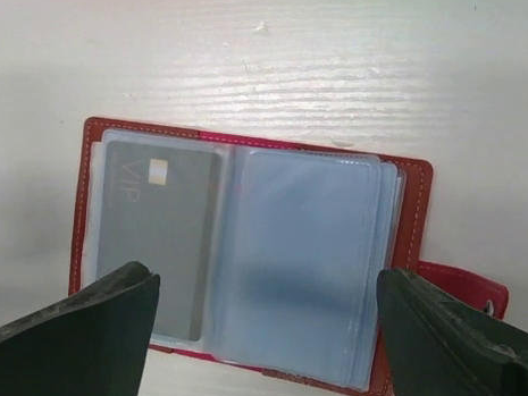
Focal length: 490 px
To keep clear of the grey credit card seen at (x=161, y=179), should the operator jog the gripper to the left or right, as seen in the camera image?
(1) right
(2) left

1

If you cut the picture in two and binned the half with the grey credit card seen at (x=161, y=179), which half, left or right, did you bin?
(1) left
(2) right

1

